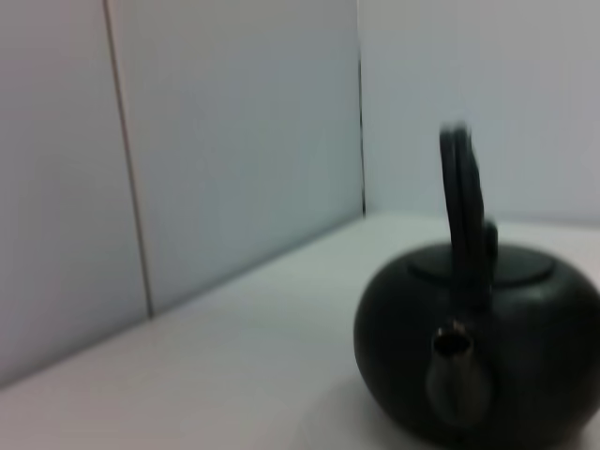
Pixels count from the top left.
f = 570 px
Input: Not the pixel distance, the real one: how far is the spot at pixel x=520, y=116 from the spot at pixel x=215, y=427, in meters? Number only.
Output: 0.519
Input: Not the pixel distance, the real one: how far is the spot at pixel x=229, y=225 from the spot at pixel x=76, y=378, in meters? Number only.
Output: 0.215
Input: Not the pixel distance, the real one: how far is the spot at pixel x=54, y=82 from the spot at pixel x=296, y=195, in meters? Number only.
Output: 0.316
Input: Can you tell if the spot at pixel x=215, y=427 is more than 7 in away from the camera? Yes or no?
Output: yes
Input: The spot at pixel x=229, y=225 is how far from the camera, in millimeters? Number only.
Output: 563
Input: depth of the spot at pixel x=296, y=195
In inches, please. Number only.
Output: 25.9
